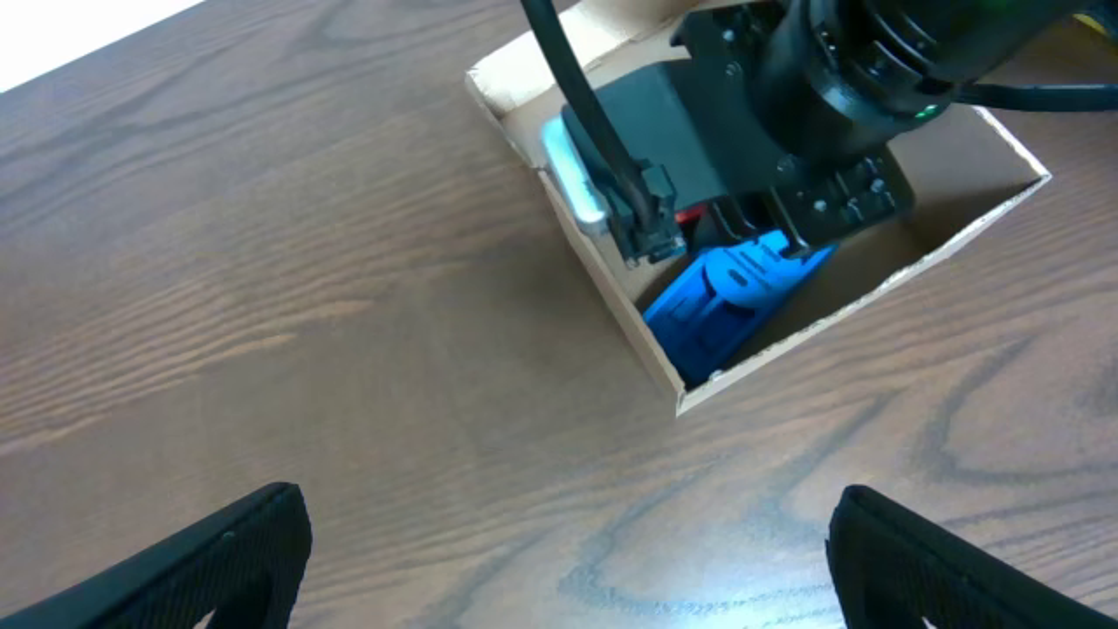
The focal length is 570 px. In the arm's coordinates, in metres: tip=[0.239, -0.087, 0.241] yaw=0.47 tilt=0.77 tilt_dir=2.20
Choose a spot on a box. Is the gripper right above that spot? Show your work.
Box: pixel (972, 172)
Going straight down, the gripper lands at: (626, 500)
Offset right in the picture: about 0.178 m
Offset up in the picture: about 0.155 m
Picture right, in the arm's axes = (cos(yaw), sin(yaw)) = (cos(0.47), sin(0.47)) = (0.892, 0.453)
Picture up, in the arm's axes = (-sin(yaw), cos(yaw)) = (-0.453, 0.892)
Move = offset right * picture right + offset up * picture up = 0.178 * (0.892, 0.453) + 0.155 * (-0.453, 0.892) = (0.089, 0.219) m
New position = tip + move = (0.239, -0.087) + (0.089, 0.219) = (0.328, 0.132) m
Distance to move = sqrt(0.089^2 + 0.219^2) = 0.236 m
Lined up (within 0.02 m)? 0.236 >= 0.02, so no
